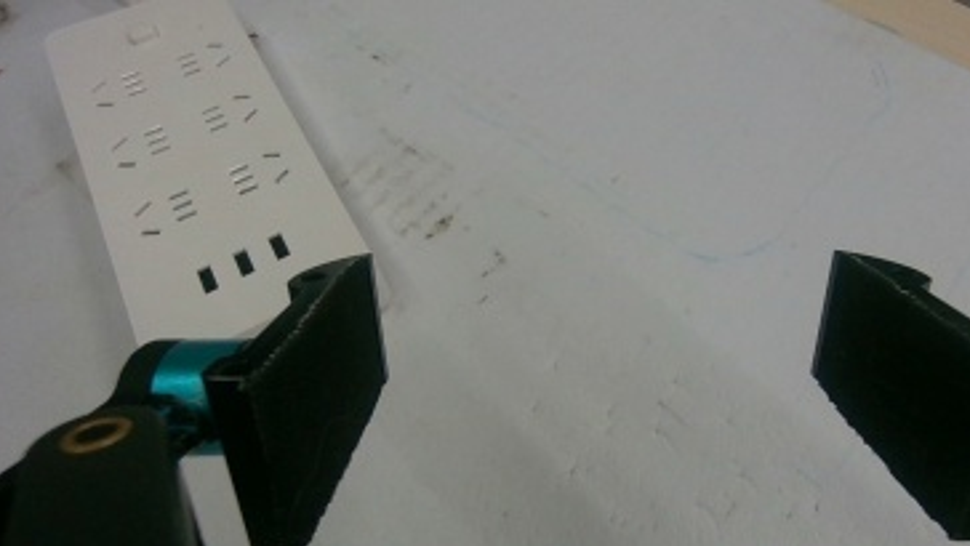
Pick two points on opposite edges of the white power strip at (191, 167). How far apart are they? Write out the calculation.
True size: about 8.5 cm
Endpoints: (94, 200), (299, 132)
Size in the image = sqrt((299 - 94)^2 + (200 - 132)^2) = 216 px
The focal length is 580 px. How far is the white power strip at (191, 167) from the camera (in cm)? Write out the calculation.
Distance = focal length * true size / size in the image = 580 * 8.5 / 216 = 22.8 cm
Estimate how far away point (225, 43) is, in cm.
27.8
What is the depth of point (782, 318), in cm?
23.3
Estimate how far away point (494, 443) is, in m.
0.21
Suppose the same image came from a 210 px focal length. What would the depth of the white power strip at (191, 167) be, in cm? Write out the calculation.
Distance = focal length * true size / size in the image = 210 * 8.5 / 216 = 8.3 cm
